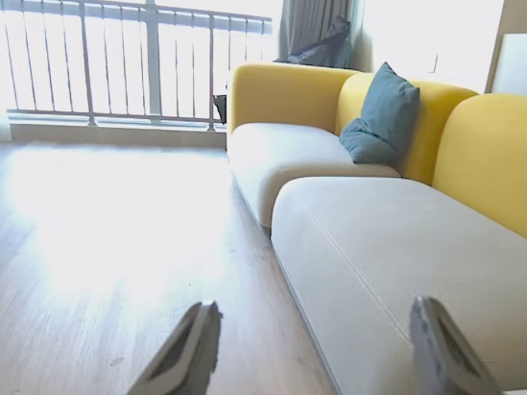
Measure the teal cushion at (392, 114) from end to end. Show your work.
Real span ≈ 32.7 cm
Endpoints: (364, 164), (411, 83)
Span in the image = √((411 − 364)² + (164 − 83)²) = 94 px
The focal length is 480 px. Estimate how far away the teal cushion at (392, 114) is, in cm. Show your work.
Distance = focal length × real span / span in the image = 480 × 32.7 / 94 = 167.0 cm
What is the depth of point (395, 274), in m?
0.903
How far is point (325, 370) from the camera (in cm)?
117.9
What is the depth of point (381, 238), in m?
1.057
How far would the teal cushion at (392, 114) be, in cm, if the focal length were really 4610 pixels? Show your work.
Distance = focal length × real span / span in the image = 4610 × 32.7 / 94 = 1603.7 cm
